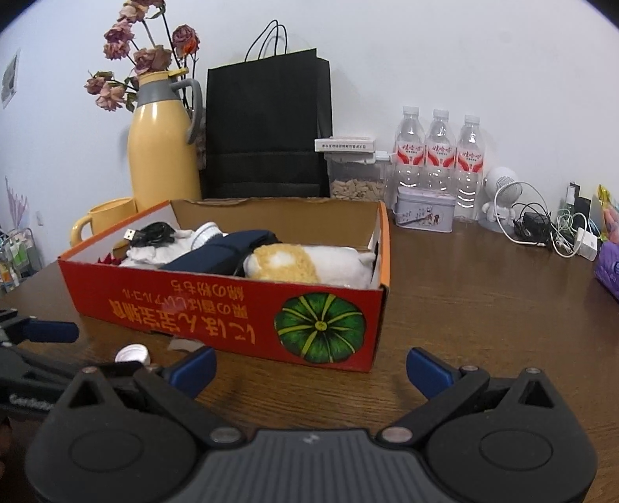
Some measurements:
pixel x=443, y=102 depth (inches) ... 20
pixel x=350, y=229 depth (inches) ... 15
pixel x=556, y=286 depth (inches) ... 12
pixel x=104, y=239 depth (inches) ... 12
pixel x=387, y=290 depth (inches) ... 7
